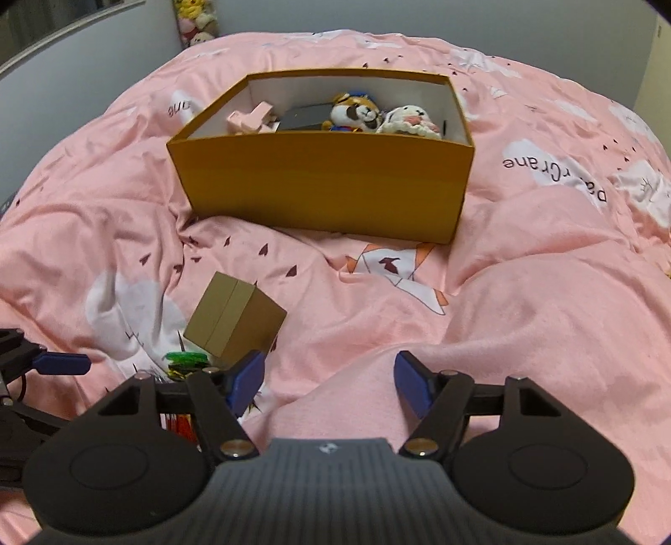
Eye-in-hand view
Question: Who is nearer to the camera, pixel (74, 413) or pixel (114, 185)?
Answer: Weighing pixel (74, 413) against pixel (114, 185) for camera distance, the nearer is pixel (74, 413).

Question: how about pixel (70, 333), is it farther than 90 mm from the camera
Answer: yes

Question: Tell me how far into the scene pixel (277, 232) sits, measured from the camera.
Answer: The distance from the camera to pixel (277, 232) is 311 mm.

Question: From where the camera stands, is pixel (516, 48) or pixel (105, 363) closer?
Answer: Of pixel (516, 48) and pixel (105, 363), the shallower in depth is pixel (105, 363).

Question: What's the camera depth reading for pixel (467, 43)?
Answer: Along the camera's viewing axis, pixel (467, 43) is 1393 mm out.

